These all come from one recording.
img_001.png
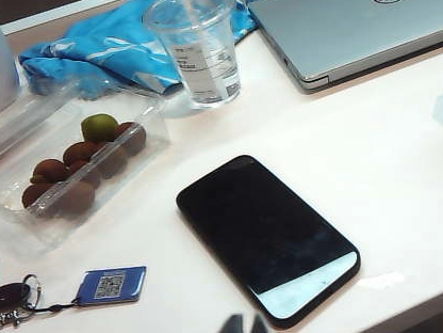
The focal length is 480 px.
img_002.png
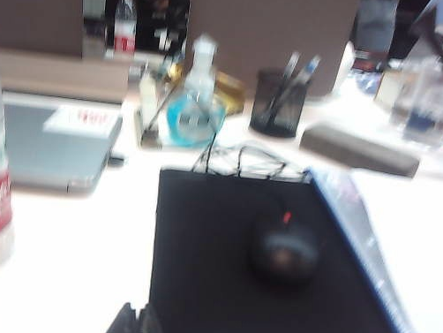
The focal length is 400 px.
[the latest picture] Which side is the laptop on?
left
